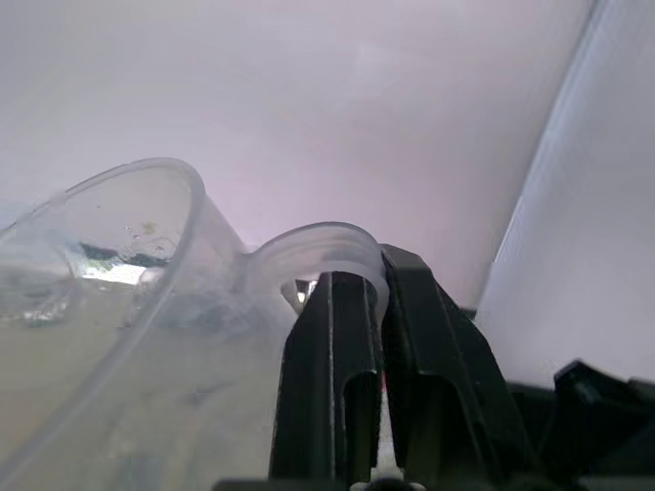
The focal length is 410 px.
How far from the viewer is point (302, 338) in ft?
0.222

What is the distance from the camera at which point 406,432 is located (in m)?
0.065

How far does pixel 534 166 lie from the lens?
0.773m

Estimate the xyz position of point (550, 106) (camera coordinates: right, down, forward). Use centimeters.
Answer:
(41.6, -25.4, 73.9)

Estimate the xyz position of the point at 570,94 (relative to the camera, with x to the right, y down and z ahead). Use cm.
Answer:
(44.2, -26.9, 72.0)

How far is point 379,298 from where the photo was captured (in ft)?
0.250

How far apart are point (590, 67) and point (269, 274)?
2.715ft

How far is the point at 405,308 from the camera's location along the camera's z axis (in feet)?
0.230

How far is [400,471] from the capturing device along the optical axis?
70 millimetres

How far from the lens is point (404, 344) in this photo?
0.213 feet

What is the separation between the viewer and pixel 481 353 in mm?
63

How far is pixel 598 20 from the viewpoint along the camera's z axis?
0.675 m

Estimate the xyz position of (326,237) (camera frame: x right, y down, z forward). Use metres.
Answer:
(0.001, -0.001, 0.089)
